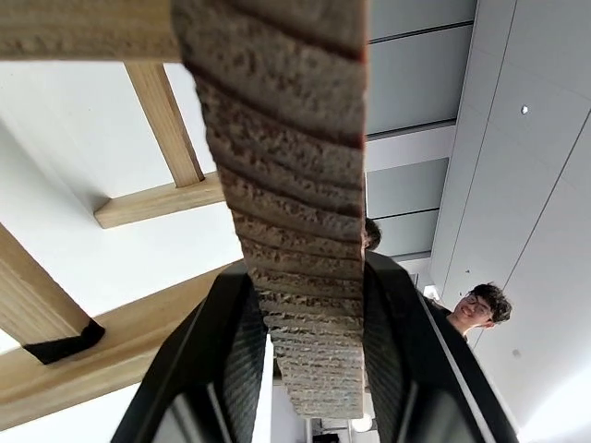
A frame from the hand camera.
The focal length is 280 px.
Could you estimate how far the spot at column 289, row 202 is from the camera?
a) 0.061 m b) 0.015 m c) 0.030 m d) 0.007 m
a
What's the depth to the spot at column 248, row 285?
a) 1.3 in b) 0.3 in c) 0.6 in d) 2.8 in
d
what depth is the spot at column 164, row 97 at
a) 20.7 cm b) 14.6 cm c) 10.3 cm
a
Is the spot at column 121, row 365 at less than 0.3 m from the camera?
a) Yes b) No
a
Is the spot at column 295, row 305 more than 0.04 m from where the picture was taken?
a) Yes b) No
a
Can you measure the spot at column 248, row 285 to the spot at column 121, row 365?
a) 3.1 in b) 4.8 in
a
